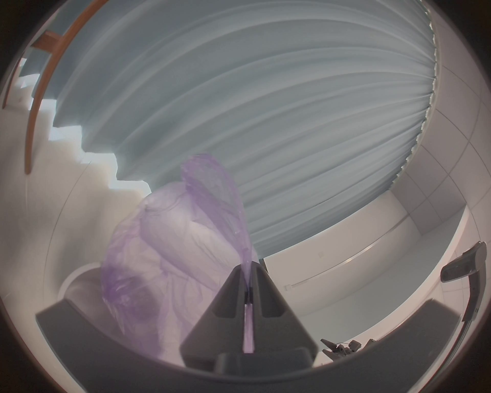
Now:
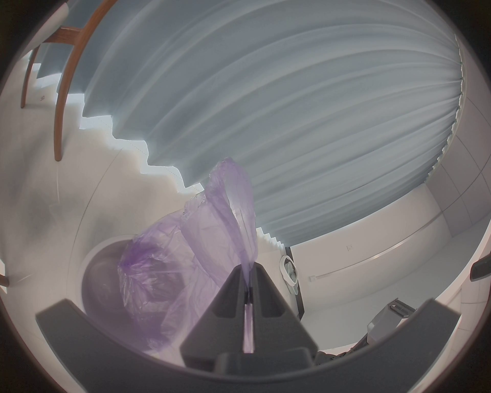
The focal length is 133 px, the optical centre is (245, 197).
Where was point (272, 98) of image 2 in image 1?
[244, 118]
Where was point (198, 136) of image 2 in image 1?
[168, 152]
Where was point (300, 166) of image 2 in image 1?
[269, 182]
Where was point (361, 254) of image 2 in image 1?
[333, 260]
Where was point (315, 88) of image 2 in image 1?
[286, 109]
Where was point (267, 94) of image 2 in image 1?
[239, 114]
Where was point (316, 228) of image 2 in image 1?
[287, 239]
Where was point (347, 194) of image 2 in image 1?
[315, 205]
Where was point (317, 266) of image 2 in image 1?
[291, 275]
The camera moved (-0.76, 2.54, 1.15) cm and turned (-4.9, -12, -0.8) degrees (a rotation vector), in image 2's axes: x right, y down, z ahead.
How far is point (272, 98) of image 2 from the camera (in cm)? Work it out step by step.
Same point in image 1: (244, 118)
Lens distortion: too large to triangulate
Estimated depth ≈ 42.6 cm
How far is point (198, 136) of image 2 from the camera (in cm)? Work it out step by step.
Same point in image 1: (168, 152)
Lens distortion: too large to triangulate
Estimated depth ≈ 48.5 cm
